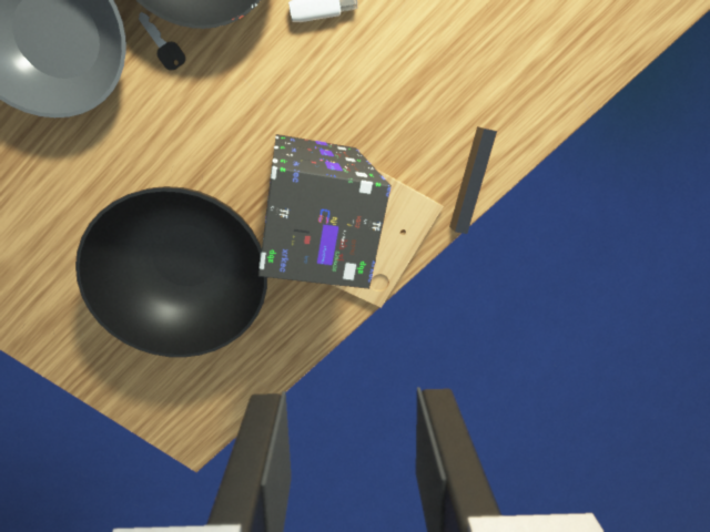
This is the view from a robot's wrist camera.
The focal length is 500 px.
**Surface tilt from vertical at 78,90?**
46°

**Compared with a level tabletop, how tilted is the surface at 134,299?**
48°

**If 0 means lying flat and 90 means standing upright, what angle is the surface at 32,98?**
56°

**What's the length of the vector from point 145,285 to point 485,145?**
0.343 metres

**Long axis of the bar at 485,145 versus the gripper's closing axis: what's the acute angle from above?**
77°

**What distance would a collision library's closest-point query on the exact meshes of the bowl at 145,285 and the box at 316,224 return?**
0.010 metres

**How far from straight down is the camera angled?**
23°

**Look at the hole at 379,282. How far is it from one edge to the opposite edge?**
0.020 metres

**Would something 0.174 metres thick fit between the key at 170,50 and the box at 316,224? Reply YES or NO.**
NO

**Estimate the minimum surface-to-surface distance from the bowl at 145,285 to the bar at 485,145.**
0.184 metres

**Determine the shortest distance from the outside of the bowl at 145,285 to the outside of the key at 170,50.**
0.097 metres

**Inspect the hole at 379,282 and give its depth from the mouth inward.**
0.004 metres

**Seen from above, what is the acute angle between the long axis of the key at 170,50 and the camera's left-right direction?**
58°

